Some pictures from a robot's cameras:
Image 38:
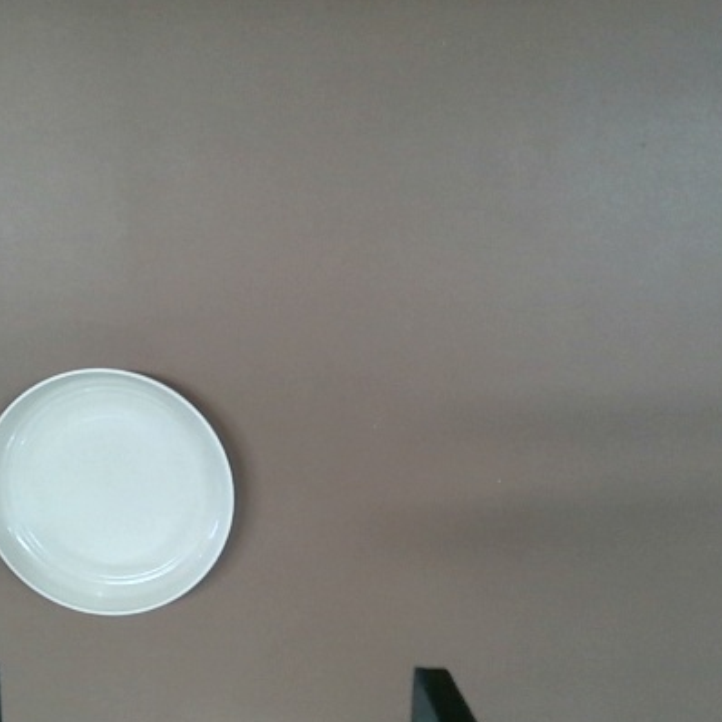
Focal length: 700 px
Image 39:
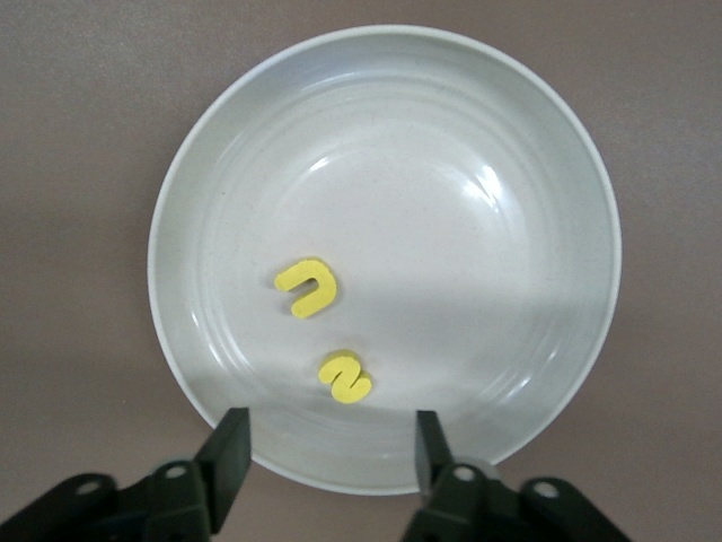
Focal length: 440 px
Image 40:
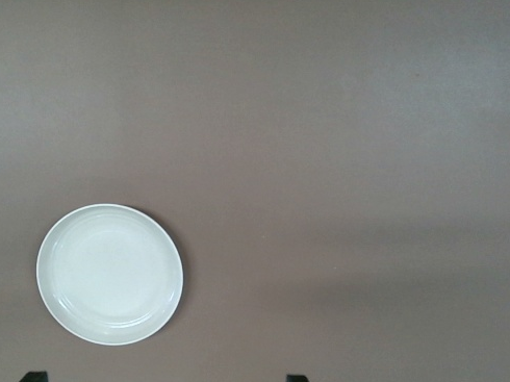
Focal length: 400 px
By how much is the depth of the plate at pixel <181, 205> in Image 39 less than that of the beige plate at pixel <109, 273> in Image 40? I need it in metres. 0.388 m
